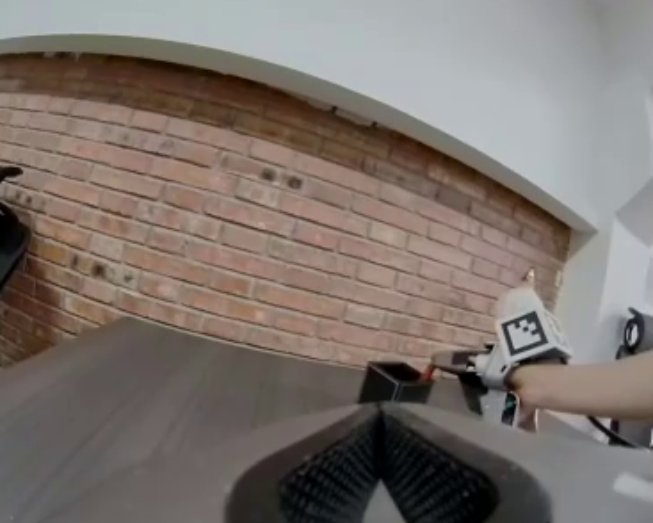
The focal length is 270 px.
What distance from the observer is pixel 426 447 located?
0.238ft

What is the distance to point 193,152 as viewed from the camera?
66.6 cm

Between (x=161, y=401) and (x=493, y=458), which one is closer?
(x=493, y=458)

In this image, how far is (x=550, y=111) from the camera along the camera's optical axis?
26.40 inches

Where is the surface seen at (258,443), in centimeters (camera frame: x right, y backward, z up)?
(-2.3, -7.4, -5.7)

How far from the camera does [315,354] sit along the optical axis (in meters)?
0.713

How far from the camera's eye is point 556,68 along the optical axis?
2.228ft

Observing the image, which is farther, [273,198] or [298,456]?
[273,198]

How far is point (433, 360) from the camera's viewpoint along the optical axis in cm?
39.6

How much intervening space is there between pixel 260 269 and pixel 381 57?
2.063ft

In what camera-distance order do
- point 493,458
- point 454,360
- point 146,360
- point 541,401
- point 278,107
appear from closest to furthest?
point 493,458
point 541,401
point 454,360
point 146,360
point 278,107

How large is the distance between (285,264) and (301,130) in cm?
36.5

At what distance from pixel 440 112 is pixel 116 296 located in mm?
973

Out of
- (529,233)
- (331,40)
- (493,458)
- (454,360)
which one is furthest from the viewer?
(529,233)

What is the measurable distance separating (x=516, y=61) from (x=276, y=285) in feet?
3.477

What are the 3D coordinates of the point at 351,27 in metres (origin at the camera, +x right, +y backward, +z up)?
(0.044, -0.578, 0.611)

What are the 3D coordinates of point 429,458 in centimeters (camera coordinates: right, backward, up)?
(3.2, -7.0, -6.4)

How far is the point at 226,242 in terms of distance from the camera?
0.682 m

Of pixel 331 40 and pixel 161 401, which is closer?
pixel 161 401

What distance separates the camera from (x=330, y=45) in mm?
572

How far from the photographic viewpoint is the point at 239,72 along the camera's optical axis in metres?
0.613

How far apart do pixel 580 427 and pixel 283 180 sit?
1.360 meters

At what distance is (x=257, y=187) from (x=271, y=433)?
0.678m
